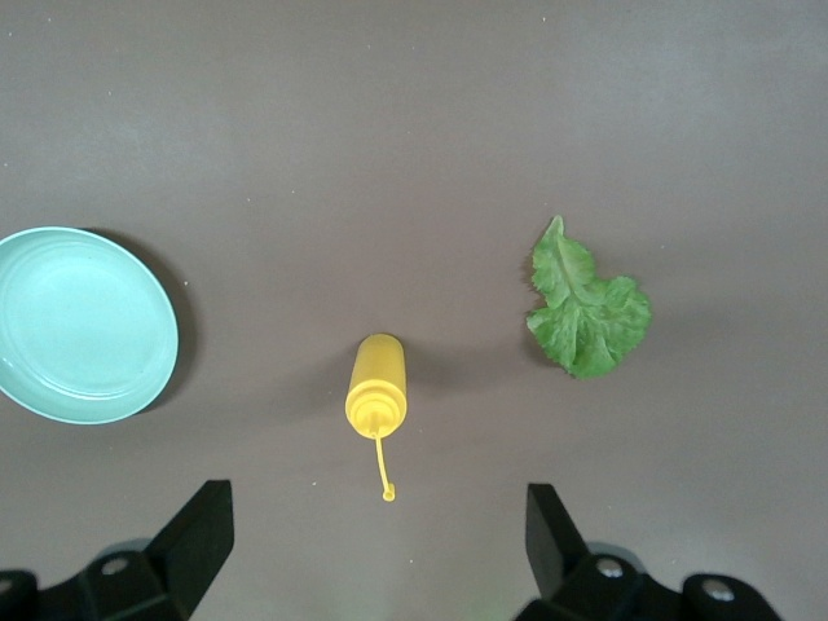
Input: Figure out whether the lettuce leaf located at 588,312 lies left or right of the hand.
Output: Right, I think.
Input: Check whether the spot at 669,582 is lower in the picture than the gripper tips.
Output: Yes.
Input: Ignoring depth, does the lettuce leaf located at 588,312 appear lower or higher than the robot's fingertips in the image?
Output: In the image, the lettuce leaf located at 588,312 appears higher than the robot's fingertips.
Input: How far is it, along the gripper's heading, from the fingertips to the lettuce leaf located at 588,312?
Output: Approximately 34.8 cm.
